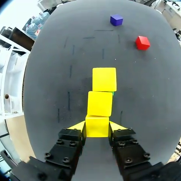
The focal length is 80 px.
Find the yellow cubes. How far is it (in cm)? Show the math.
Pixel: (104, 79)
Edge pixels: (92, 79), (116, 79)
Span in pixels = 116 - 92 = 24 px
Physical span ≈ 3.0 cm
Distance from the camera = focal length × physical span / span in pixels = 80 × 3.0 / 24 = 10.0 cm
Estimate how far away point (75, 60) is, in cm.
19.5
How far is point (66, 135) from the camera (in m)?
0.065
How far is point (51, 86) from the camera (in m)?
0.198
